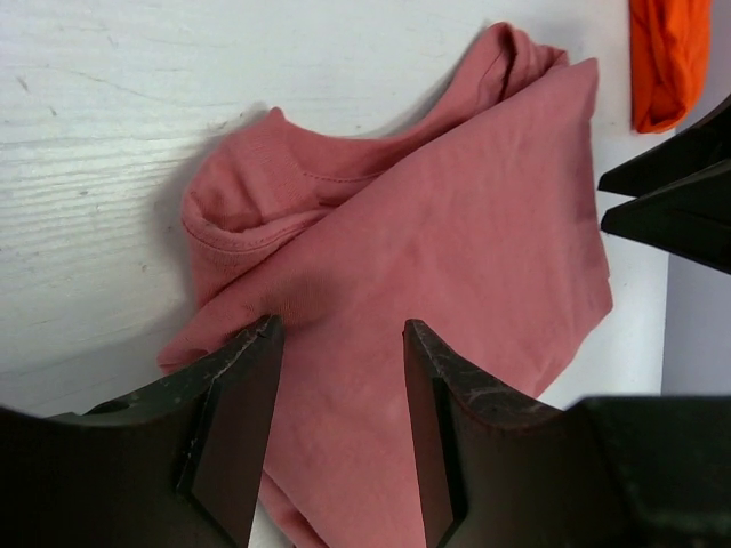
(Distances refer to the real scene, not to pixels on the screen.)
distance from the spot at x=444, y=467 to the spot at x=319, y=188? Roughly is fine. Answer: About 5 in.
Tell me which of the spot at x=345, y=32 and the spot at x=677, y=353 is more distant from the lens. Answer: The spot at x=677, y=353.
how far away is the spot at x=315, y=442 from the spot at x=576, y=254
Roughly is fine. Answer: About 9 in.
Estimate how far from the lens the spot at x=344, y=496 is. Roughly is fine. Answer: About 7 in.
